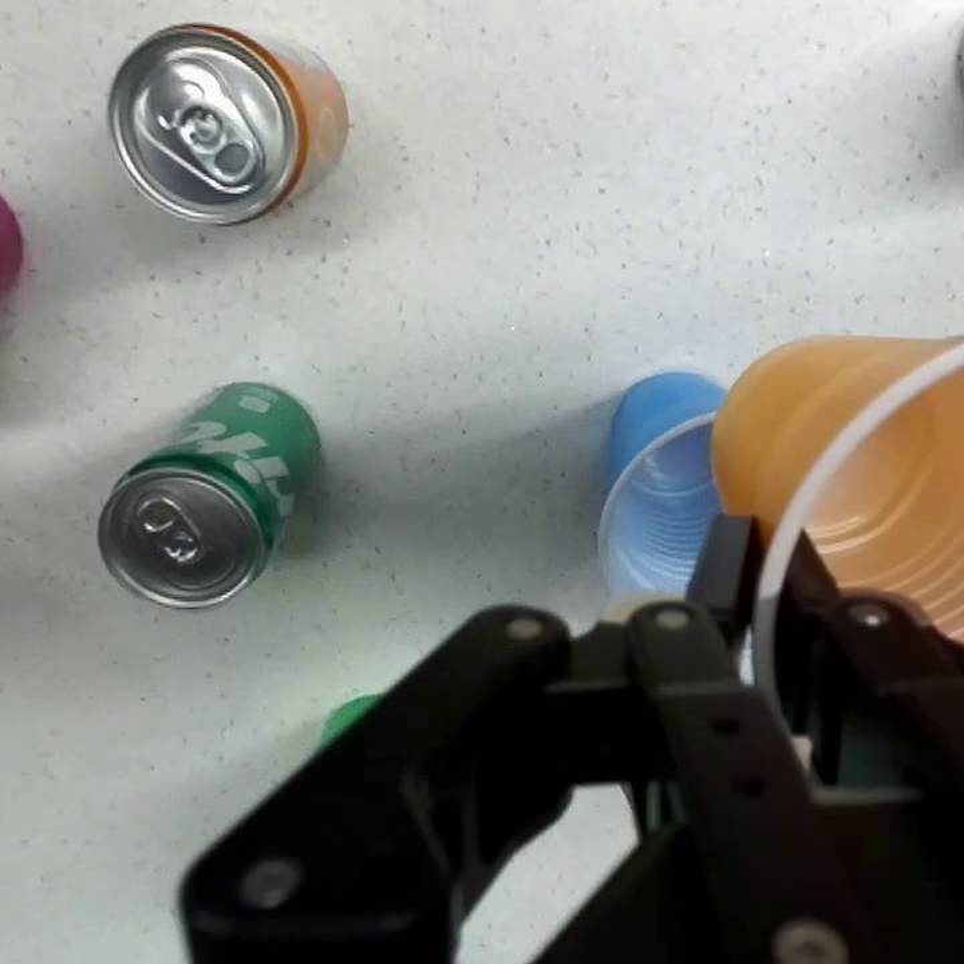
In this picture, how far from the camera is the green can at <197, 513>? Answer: Its depth is about 13.0 in.
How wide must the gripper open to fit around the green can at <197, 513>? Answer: Probably around 2.0 in.
